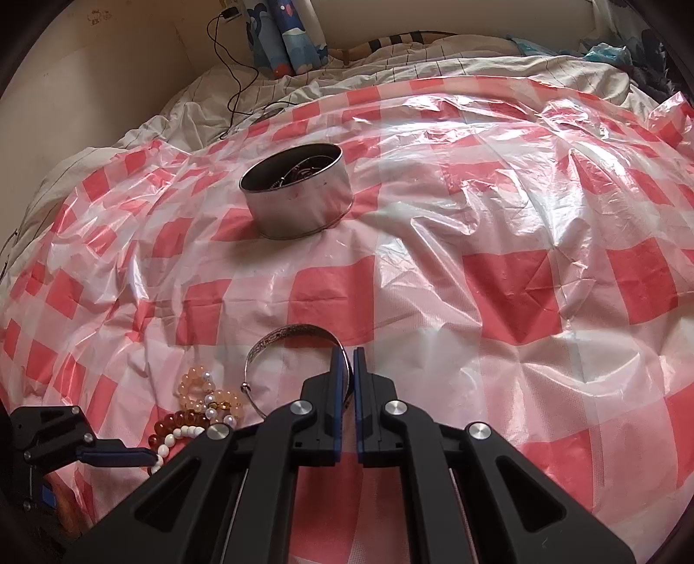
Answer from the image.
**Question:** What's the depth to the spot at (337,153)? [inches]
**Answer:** ~8.7 inches

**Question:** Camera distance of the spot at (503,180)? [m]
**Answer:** ~0.167 metres

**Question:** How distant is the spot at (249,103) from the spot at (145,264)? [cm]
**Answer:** ~61.8 centimetres

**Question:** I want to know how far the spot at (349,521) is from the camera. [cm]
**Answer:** ~7.8 centimetres

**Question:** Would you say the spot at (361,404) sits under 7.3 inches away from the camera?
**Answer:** Yes

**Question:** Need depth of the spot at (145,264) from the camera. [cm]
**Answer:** ~26.0 centimetres

